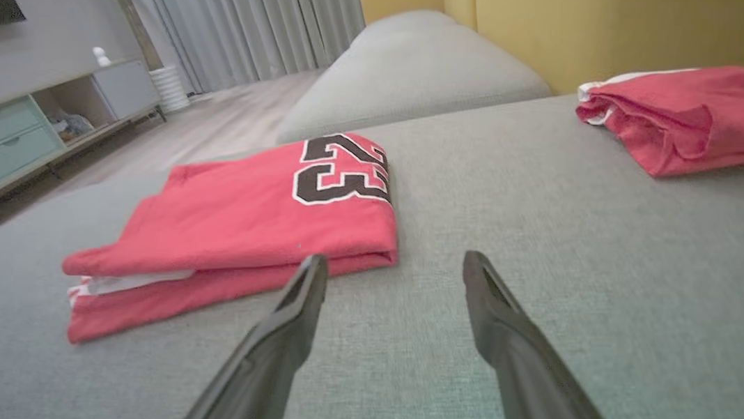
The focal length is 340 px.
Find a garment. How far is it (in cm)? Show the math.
Pixel: (244, 223)
Opposite edges: (63, 270), (388, 190)
Apparent span = √((388 − 63)² + (270 − 190)²) = 335 px
Physical span ≈ 20.9 cm
Distance from the camera = focal length × physical span / apparent span = 340 × 20.9 / 335 = 21.2 cm
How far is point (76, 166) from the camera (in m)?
2.154
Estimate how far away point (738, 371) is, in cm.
13.3
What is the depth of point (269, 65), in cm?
346.1
